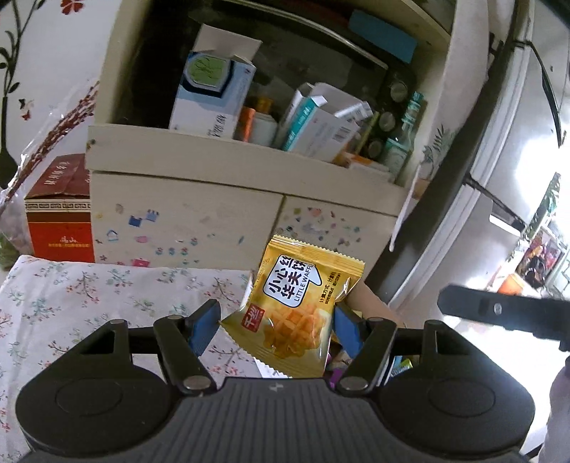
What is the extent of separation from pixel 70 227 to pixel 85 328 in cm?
32.5

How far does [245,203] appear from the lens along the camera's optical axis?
362mm

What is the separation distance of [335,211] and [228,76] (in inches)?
10.32

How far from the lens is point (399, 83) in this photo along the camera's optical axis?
39.8cm

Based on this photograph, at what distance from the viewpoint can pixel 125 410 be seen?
4.6cm

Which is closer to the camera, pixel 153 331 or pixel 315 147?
pixel 153 331

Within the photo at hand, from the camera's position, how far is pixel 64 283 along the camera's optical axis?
0.275m

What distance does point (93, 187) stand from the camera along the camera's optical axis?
0.272 metres

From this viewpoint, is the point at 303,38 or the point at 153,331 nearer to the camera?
the point at 153,331

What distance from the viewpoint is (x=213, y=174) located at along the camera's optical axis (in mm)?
322

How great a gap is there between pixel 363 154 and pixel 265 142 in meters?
0.225

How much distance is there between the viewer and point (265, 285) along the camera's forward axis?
0.495ft

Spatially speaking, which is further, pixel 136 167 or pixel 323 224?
pixel 323 224

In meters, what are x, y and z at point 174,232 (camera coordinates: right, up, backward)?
(-0.142, 0.017, -0.351)

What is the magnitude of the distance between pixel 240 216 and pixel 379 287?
1.435 feet

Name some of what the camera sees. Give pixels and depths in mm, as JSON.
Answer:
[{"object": "red box", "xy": [57, 214], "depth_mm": 412}, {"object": "yellow waffle packet", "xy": [298, 310], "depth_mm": 139}, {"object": "floral tabletop", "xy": [71, 296], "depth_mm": 267}]

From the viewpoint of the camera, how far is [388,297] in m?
0.606

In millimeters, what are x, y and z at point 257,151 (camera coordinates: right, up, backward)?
(-25, 119, -323)
